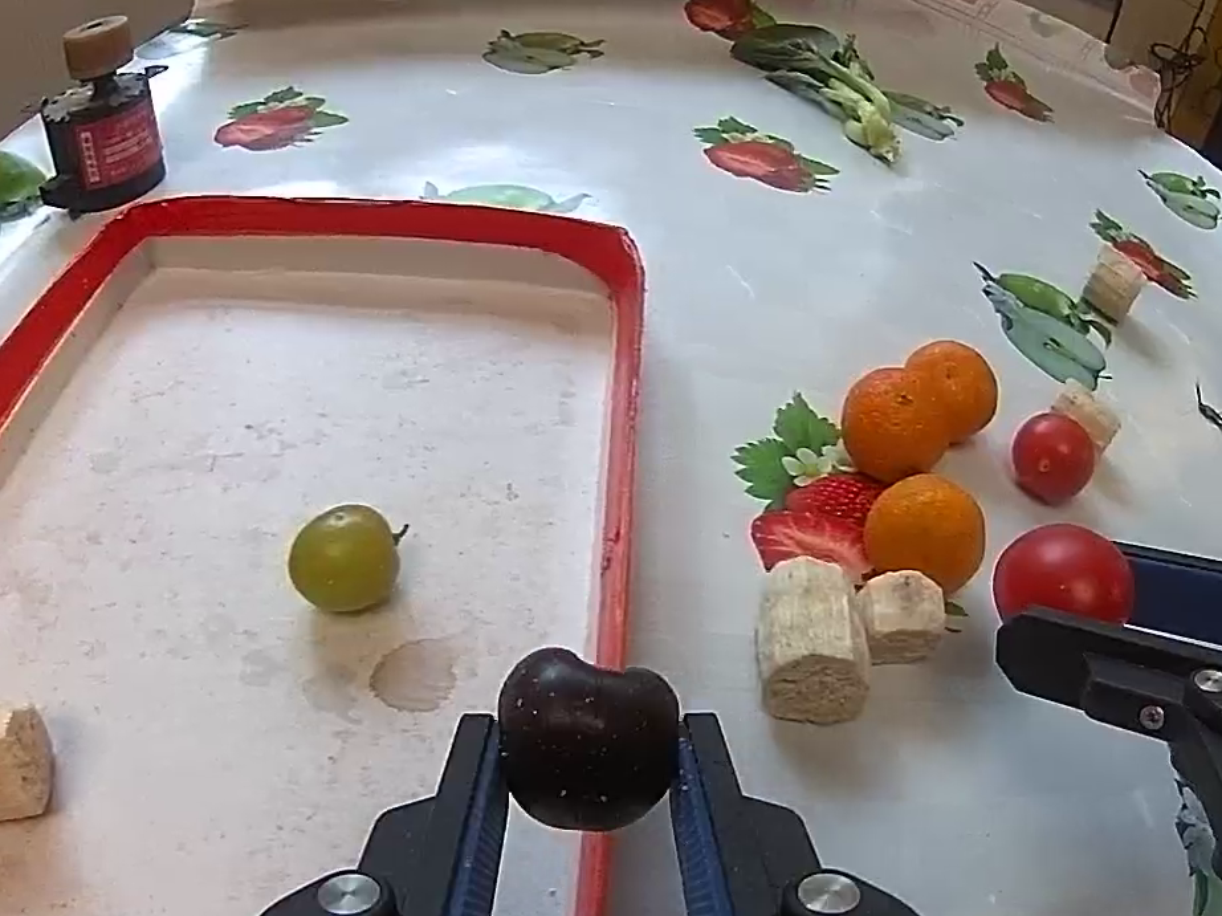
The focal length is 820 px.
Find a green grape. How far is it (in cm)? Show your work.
Location: (342, 558)
Edges: (289, 550), (398, 566)
Apparent span = sqrt((398 - 289)^2 + (566 - 550)^2) = 110 px
True span: about 2.7 cm
Depth = focal length * true span / apparent span = 820 * 2.7 / 110 = 20.1 cm
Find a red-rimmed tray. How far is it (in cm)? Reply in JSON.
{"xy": [187, 277], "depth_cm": 28.8}
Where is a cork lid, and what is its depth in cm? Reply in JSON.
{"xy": [98, 44], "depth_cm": 27.2}
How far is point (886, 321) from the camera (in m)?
0.312
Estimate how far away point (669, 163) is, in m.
0.380
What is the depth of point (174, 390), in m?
0.246
